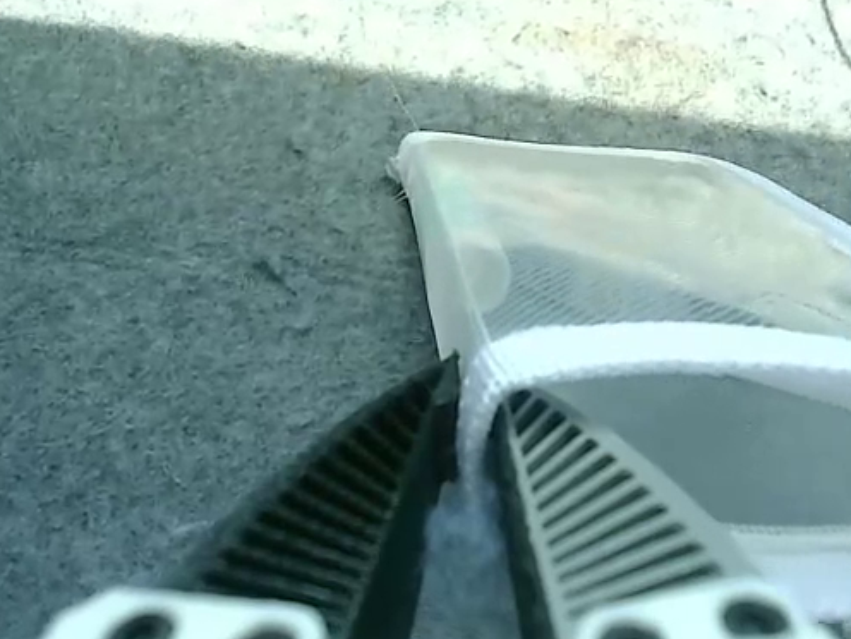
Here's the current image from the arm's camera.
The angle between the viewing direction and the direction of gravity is 12 degrees.
